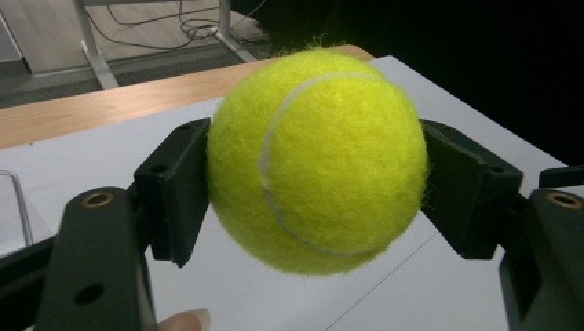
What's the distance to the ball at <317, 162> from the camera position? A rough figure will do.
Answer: 8 cm
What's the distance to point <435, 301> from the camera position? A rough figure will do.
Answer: 26 cm
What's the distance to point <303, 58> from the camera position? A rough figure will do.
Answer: 9 cm
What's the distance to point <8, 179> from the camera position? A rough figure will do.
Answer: 19 cm
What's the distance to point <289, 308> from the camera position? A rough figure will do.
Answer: 23 cm
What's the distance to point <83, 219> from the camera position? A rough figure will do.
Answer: 7 cm
